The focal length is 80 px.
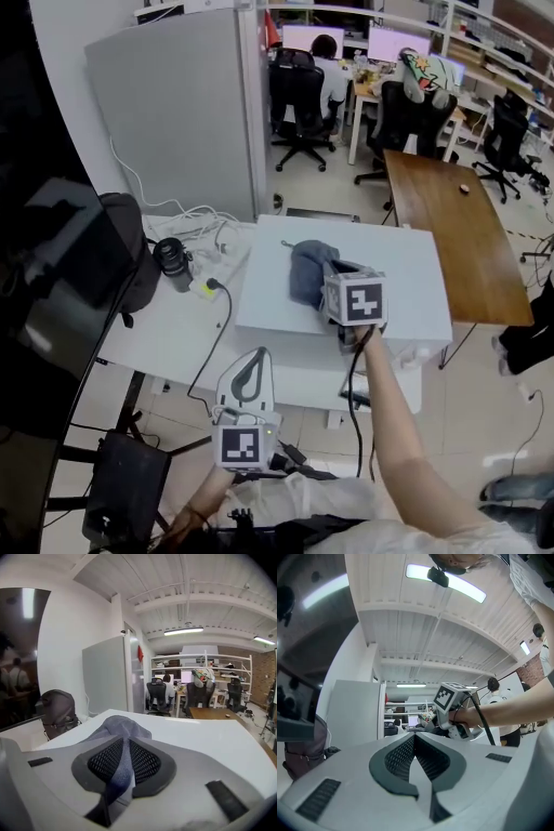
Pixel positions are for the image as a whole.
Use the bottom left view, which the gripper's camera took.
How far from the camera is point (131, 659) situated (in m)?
0.602

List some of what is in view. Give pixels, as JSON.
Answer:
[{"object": "cloth", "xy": [119, 728]}]

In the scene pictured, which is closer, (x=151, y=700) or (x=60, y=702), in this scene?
(x=60, y=702)

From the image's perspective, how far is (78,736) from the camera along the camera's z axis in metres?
0.148

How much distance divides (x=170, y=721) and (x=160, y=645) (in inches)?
141.77

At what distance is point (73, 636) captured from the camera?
23.80 inches

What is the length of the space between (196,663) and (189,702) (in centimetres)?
316.6

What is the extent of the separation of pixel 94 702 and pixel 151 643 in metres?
3.440

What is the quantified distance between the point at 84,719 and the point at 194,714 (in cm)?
119.1

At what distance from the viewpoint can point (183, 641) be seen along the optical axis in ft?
8.893

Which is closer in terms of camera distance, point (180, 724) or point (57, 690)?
point (180, 724)

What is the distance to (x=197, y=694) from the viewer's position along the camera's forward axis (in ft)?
4.364

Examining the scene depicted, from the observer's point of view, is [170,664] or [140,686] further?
[170,664]

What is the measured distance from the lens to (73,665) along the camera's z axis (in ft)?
2.125

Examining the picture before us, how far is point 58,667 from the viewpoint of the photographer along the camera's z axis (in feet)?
1.676

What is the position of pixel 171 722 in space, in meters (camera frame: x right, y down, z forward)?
(0.096, 0.085, 0.221)

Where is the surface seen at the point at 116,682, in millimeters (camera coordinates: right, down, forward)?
(-182, -80, 661)

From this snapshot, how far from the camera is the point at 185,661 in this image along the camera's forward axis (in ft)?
12.453
